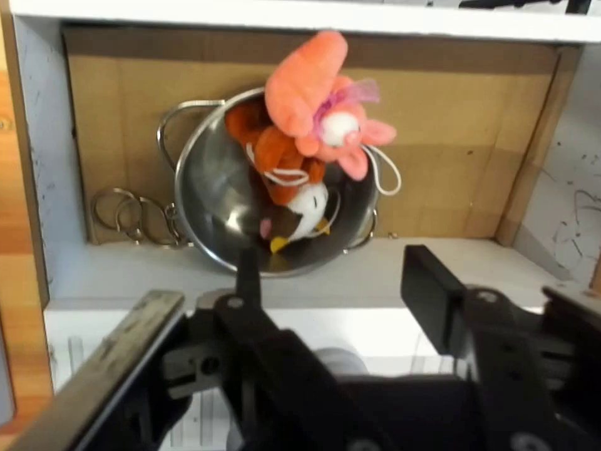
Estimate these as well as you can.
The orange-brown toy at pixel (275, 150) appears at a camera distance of 26.5 centimetres.
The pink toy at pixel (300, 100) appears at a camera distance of 23.9 centimetres.
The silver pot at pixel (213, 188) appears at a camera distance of 28.4 centimetres.
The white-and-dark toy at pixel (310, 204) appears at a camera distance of 28.4 centimetres.
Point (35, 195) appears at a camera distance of 22.4 centimetres.
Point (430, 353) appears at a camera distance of 28.1 centimetres.
